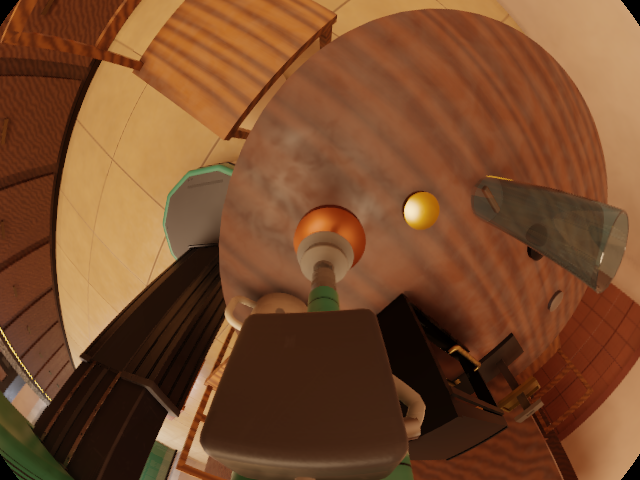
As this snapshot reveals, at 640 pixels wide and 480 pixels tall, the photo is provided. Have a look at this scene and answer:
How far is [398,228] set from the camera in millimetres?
306

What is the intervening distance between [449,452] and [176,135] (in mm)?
1459

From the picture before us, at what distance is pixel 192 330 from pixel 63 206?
6.577 feet

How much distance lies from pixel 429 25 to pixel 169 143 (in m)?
1.215

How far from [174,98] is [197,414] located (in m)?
1.182

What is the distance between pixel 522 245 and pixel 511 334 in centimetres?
24.5

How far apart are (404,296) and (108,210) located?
1.729 meters

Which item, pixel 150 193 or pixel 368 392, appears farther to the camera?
pixel 150 193

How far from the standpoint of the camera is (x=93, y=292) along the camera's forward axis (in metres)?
1.350

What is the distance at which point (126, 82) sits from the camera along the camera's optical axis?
0.792m

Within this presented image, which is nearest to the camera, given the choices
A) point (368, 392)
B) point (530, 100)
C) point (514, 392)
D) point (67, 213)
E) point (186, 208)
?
point (368, 392)

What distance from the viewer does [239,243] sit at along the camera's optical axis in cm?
32.4

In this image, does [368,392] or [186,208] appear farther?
[186,208]

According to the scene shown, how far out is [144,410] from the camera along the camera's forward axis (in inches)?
9.45

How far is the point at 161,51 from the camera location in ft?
1.298

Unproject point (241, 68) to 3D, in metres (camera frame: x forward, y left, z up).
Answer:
(0.439, 0.193, 0.422)

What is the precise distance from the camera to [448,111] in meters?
0.246

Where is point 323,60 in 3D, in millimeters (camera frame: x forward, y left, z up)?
(232, -4, 227)

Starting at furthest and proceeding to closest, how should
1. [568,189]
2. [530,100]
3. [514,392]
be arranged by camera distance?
1. [514,392]
2. [568,189]
3. [530,100]

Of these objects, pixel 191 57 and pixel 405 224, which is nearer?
pixel 405 224

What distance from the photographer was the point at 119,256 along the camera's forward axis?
47.28 inches

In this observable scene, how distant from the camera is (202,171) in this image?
774 mm

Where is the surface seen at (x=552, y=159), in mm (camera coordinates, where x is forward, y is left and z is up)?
(251, -424, 147)
